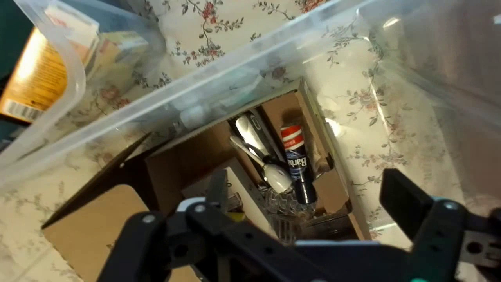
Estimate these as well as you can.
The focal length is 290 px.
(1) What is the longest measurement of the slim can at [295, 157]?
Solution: about 0.126 metres
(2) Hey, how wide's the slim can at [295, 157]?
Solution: about 0.031 metres
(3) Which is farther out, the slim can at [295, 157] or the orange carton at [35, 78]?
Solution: the slim can
